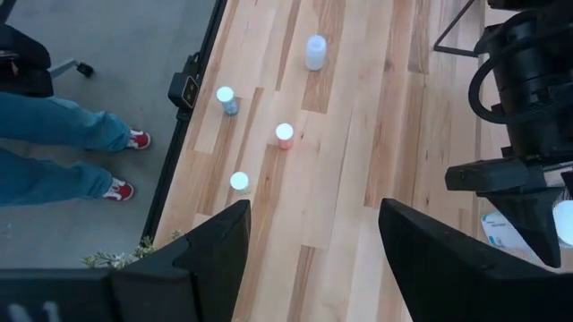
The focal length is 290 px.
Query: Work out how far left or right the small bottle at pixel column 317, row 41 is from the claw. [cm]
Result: 3.5 right
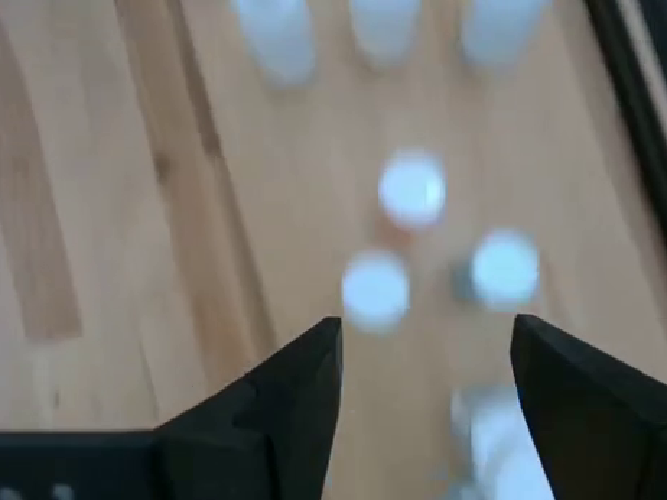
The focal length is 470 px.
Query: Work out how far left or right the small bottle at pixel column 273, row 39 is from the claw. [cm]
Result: 8.2 left
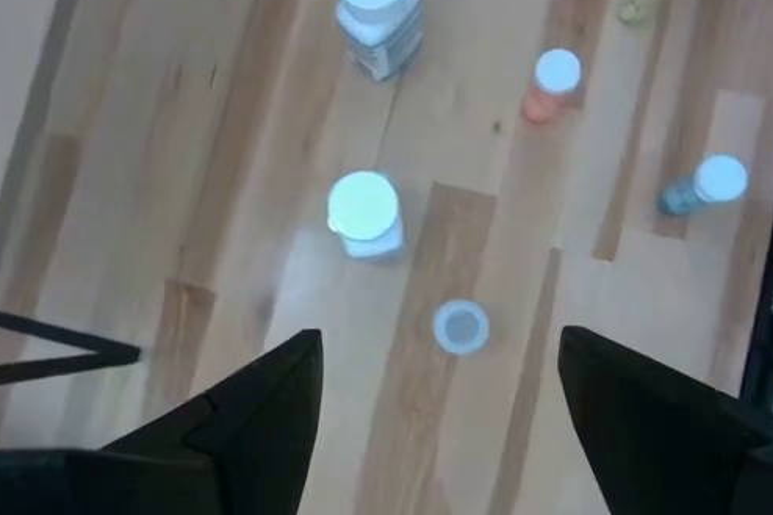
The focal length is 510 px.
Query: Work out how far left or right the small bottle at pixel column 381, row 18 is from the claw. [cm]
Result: 1.9 left
